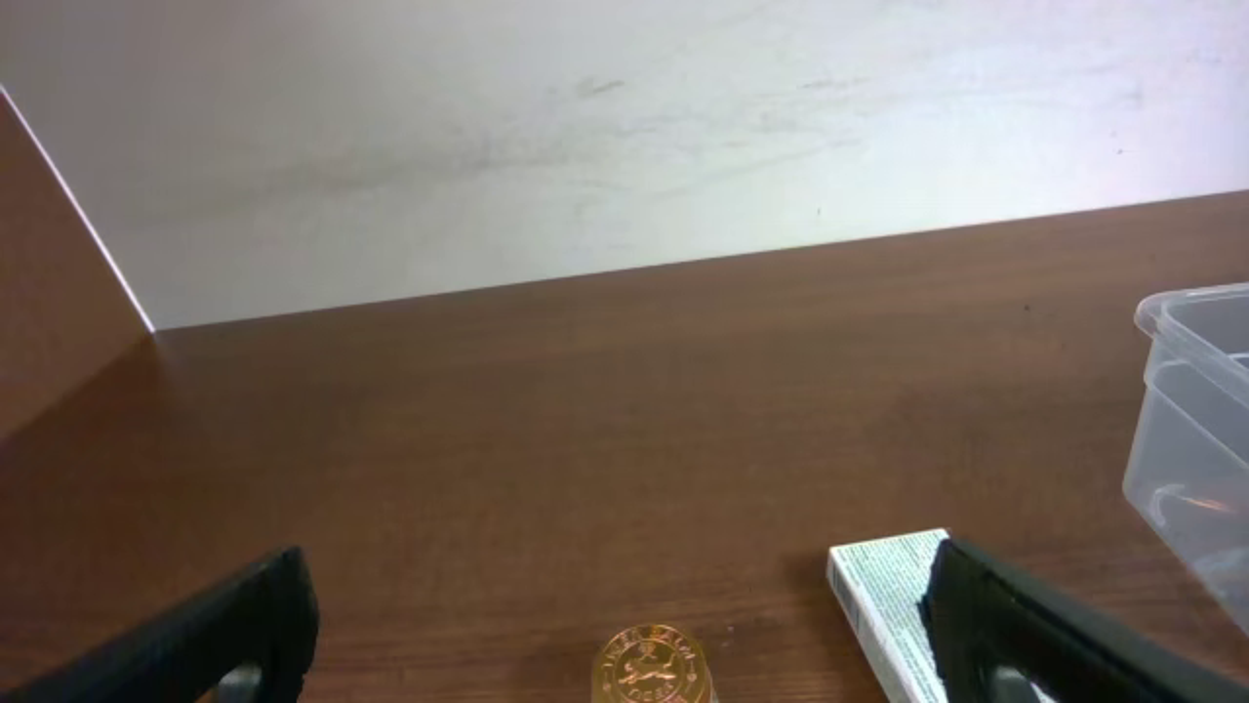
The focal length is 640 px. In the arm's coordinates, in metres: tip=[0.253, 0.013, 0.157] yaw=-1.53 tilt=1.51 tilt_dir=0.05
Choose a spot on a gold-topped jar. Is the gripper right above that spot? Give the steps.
Gold-topped jar: pixel (652, 662)
Going straight down, the gripper lands: below the picture
Error right in the picture: about -0.008 m
Error up in the picture: about 0.063 m
Picture right, in the arm's axes = (cos(yaw), sin(yaw)) = (cos(-1.53), sin(-1.53)) = (0.041, -0.999)
Picture up, in the arm's axes = (-sin(yaw), cos(yaw)) = (0.999, 0.041)
Move = error right * picture right + error up * picture up = -0.008 * (0.041, -0.999) + 0.063 * (0.999, 0.041) = (0.063, 0.011) m
Target = tip + move = (0.253, 0.013) + (0.063, 0.011) = (0.316, 0.024) m
Distance to move = sqrt(0.063^2 + 0.011^2) = 0.064 m
Lined up (within 0.02 m)? 0.064 >= 0.02, so no
